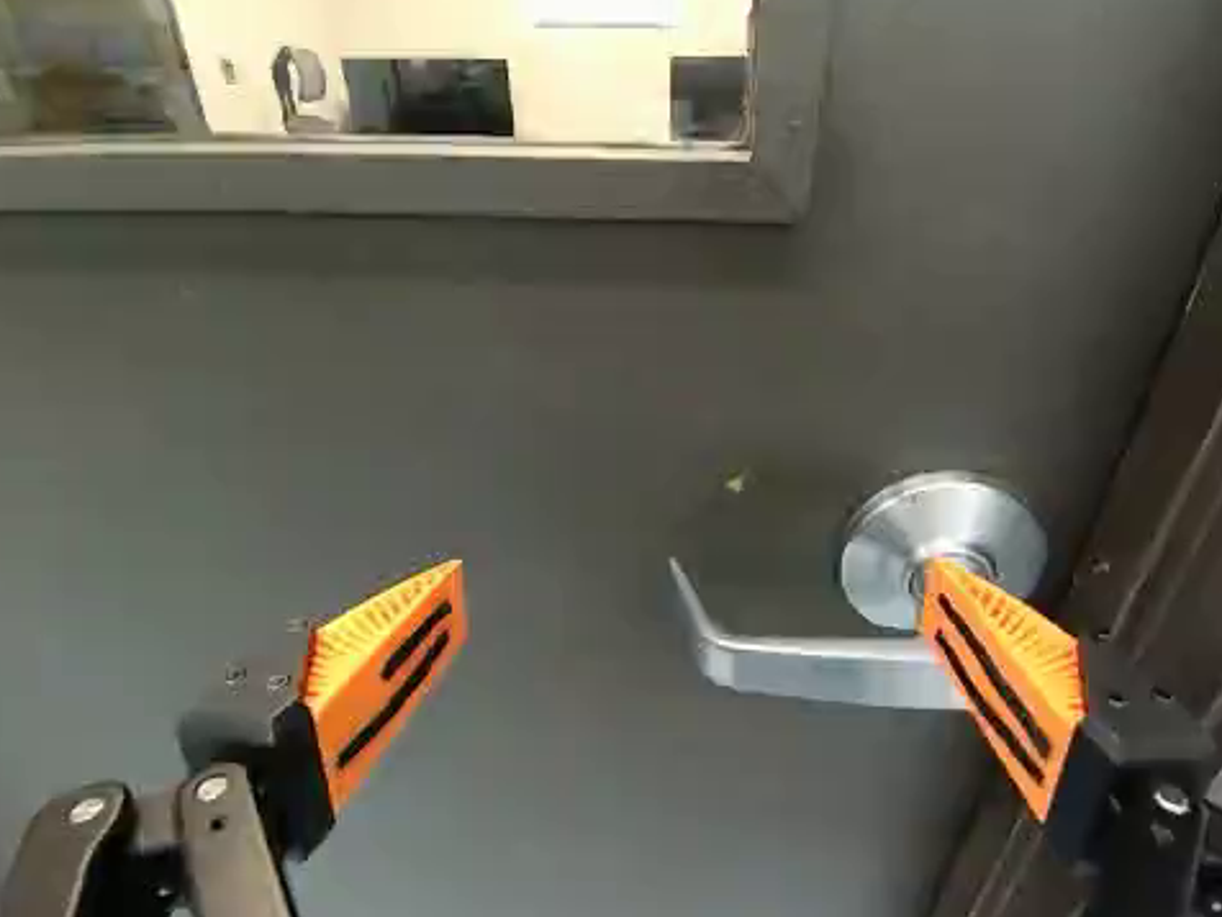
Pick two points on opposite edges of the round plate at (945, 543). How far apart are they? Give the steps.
Real span ≈ 8.2 cm
Edges: (840, 572), (1033, 519)
Span in the image = √((1033 − 840)² + (572 − 519)²) = 200 px
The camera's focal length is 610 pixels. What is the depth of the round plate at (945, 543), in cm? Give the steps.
Distance = focal length × real span ÷ span in the image = 610 × 8.2 ÷ 200 = 25.0 cm
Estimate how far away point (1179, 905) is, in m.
0.086
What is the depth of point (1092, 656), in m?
0.129
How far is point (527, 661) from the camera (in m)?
0.318
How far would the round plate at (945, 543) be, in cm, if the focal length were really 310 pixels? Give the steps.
Distance = focal length × real span ÷ span in the image = 310 × 8.2 ÷ 200 = 12.7 cm
